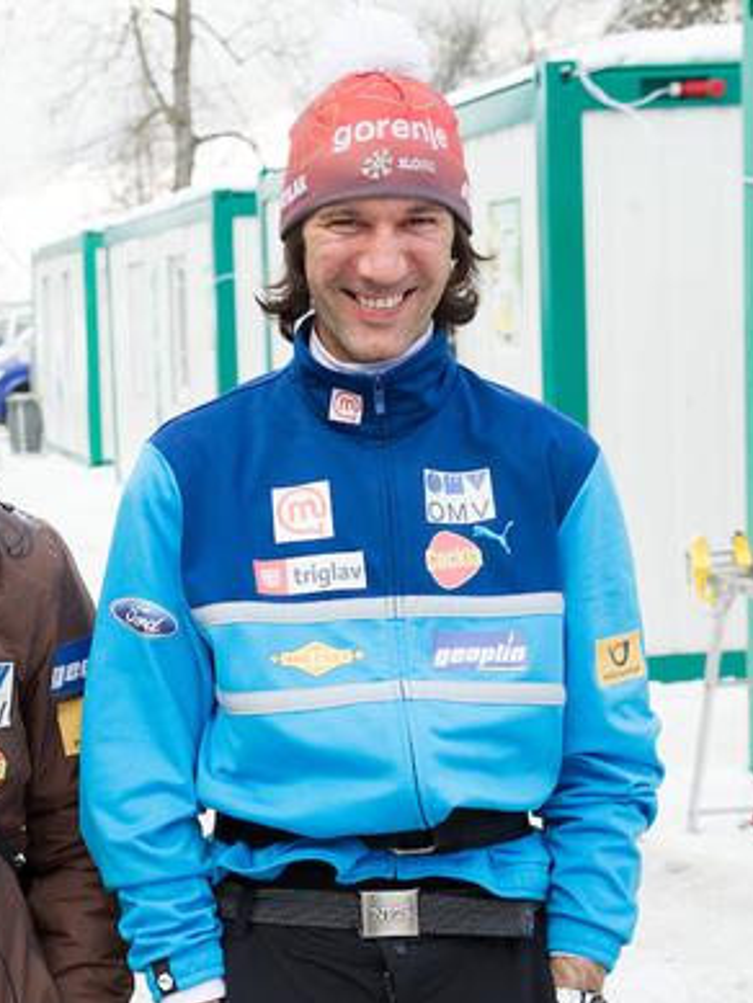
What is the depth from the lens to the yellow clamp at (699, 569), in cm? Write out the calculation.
Edges: (698, 536), (703, 602)
Real size across the line of sight ≈ 21.4 cm
Apparent size = √((703 - 698)² + (602 - 536)²) = 66 px
Focal length ≈ 2020 px
Depth = focal length · real size / apparent size = 2020 · 21.4 / 66 = 655.0 cm
